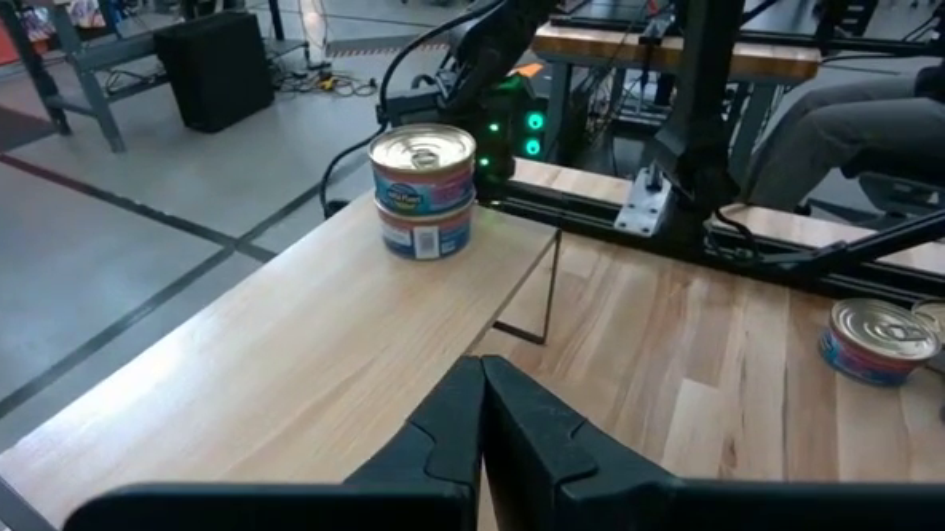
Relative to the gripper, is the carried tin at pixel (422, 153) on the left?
Yes.

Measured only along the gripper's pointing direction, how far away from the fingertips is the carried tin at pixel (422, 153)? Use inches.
12.2

